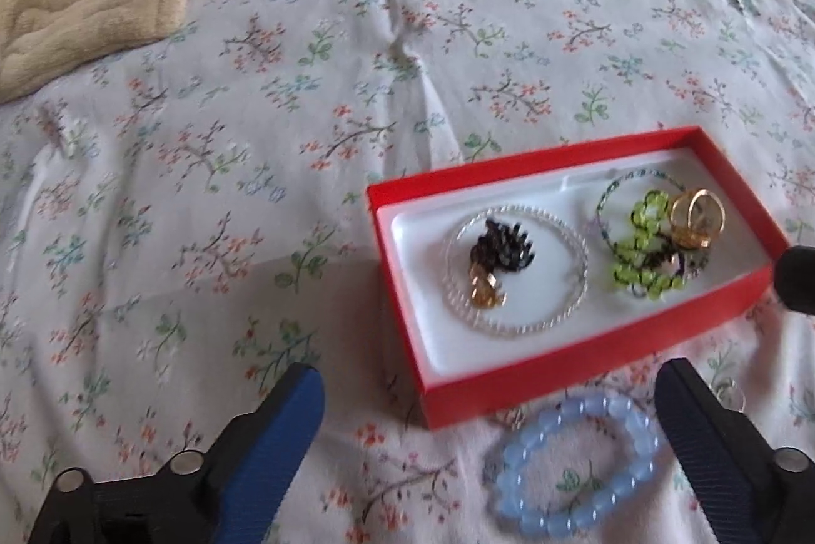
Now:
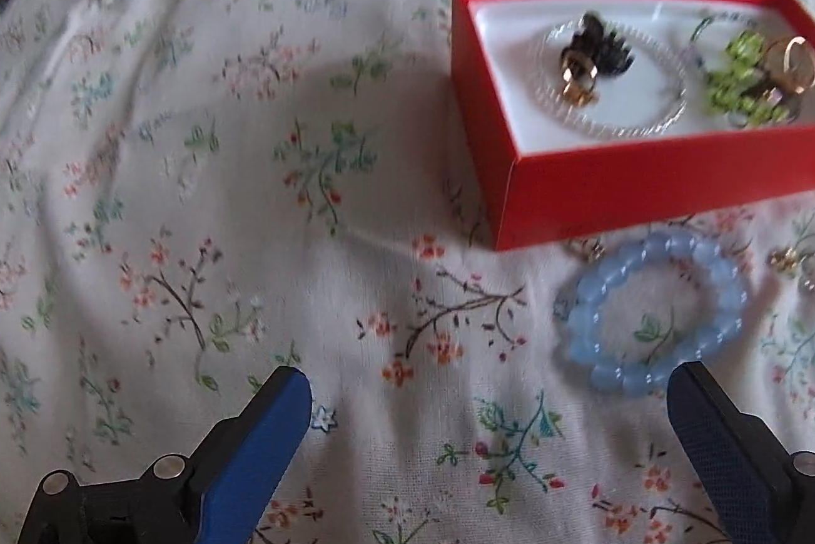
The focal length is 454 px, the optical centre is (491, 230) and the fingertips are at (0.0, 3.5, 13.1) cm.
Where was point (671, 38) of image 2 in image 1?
[578, 209]
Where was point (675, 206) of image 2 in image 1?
[587, 372]
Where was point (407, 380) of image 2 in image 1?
[366, 540]
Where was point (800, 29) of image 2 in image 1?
[710, 167]
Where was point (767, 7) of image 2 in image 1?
[677, 149]
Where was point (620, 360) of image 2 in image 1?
[546, 509]
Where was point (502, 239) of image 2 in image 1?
[432, 422]
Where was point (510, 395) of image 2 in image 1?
out of view
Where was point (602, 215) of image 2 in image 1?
[515, 397]
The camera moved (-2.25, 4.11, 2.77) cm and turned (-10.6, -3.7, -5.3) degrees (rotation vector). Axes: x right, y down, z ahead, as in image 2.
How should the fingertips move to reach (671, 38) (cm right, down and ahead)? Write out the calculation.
Same point in image 1: (578, 209)
Lens distortion: too large to triangulate
Depth ≈ 17.4 cm
Right of the camera ≈ 7.8 cm
Down from the camera ≈ -8.4 cm
From the fingertips = (right, down, depth) - fingertips = (7.8, -8.4, 17.4) - (0.0, 3.5, 13.1) = (7.8, -11.9, 4.3) cm
If I closed now, would that point be between the fingertips? no
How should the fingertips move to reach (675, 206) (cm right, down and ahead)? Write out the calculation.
Same point in image 1: (587, 372)
Lens distortion: too large to triangulate
Depth ≈ 16.4 cm
Right of the camera ≈ 7.0 cm
Down from the camera ≈ -0.9 cm
From the fingertips = (right, down, depth) - fingertips = (7.0, -0.9, 16.4) - (0.0, 3.5, 13.1) = (7.0, -4.4, 3.3) cm
If I closed now, would that point be between the fingertips? no
